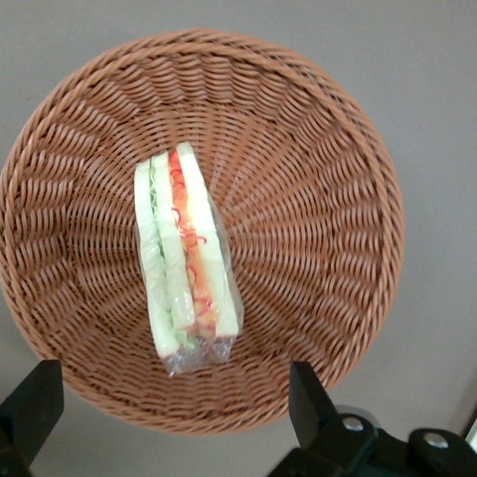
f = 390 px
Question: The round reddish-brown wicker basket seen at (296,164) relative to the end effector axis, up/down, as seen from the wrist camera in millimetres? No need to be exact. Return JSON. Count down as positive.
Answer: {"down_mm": -90}

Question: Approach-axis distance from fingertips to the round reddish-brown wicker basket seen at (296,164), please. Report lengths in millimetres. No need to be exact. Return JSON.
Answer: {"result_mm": 158}

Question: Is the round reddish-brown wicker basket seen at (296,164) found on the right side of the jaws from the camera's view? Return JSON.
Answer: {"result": true}

